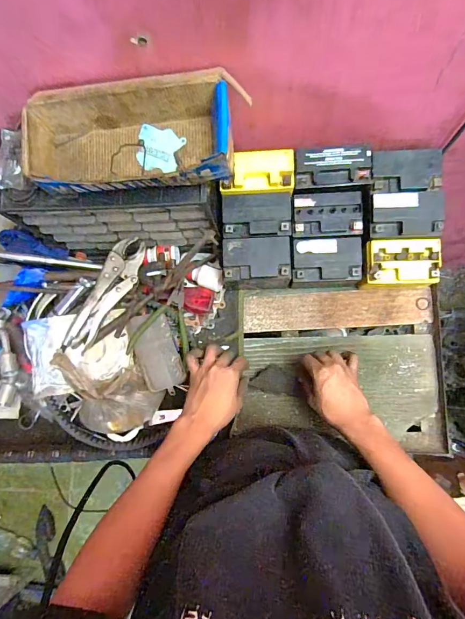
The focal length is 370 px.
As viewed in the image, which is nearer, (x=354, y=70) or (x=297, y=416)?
(x=354, y=70)

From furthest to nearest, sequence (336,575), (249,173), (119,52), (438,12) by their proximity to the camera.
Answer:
(249,173) → (119,52) → (438,12) → (336,575)

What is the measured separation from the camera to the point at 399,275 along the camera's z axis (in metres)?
0.59

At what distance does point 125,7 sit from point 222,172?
18.4cm

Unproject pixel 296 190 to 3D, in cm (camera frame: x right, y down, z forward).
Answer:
(10.1, -18.6, 58.5)

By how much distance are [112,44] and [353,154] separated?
355mm

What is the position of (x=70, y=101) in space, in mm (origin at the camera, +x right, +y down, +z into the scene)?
(-199, -254, 467)

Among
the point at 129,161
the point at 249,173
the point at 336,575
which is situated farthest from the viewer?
the point at 249,173

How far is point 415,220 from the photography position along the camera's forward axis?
0.57 metres

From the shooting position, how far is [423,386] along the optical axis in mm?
630

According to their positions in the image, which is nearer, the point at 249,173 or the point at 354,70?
the point at 354,70

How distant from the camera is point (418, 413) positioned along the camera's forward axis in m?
0.63

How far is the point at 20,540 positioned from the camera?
1310 millimetres

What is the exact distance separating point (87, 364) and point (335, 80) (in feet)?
1.79

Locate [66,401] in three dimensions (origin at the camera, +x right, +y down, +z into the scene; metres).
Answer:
(-0.301, 0.168, 0.657)

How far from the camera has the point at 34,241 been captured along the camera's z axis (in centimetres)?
65.0

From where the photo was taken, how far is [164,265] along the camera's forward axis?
0.66 meters

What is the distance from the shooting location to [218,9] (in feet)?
1.31

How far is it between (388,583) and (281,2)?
53.1 cm

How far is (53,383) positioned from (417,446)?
62.2cm

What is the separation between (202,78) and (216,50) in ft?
0.12

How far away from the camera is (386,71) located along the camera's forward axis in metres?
0.47

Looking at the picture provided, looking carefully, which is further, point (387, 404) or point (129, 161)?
point (387, 404)
